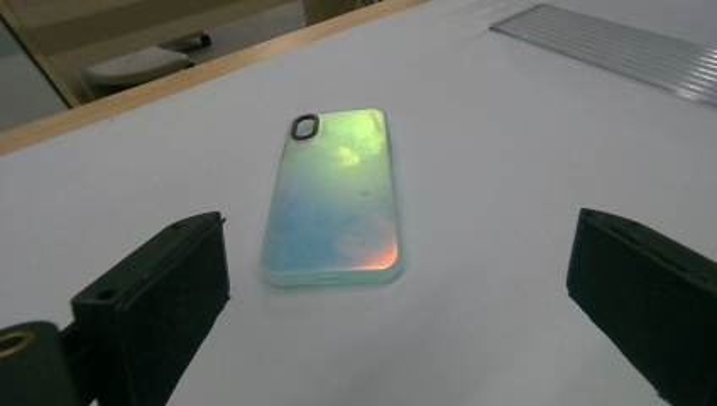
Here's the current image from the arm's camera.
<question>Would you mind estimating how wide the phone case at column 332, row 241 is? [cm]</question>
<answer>7.4</answer>
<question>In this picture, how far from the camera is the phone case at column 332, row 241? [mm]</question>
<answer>203</answer>
